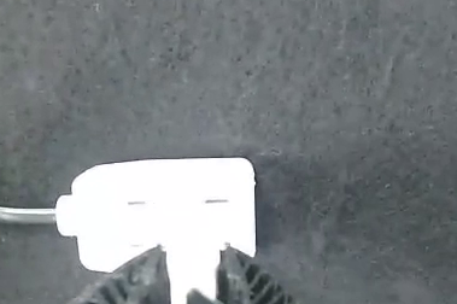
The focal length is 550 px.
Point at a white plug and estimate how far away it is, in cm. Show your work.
Location: (186, 206)
Edges: (78, 241), (255, 237)
Size in pixels = sqrt((255 - 78)^2 + (241 - 237)^2) = 177 px
Actual size ≈ 4.5 cm
Depth = focal length * actual size / size in pixels = 550 * 4.5 / 177 = 14.0 cm
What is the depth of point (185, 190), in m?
0.137
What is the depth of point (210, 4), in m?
0.147
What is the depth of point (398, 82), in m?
0.147
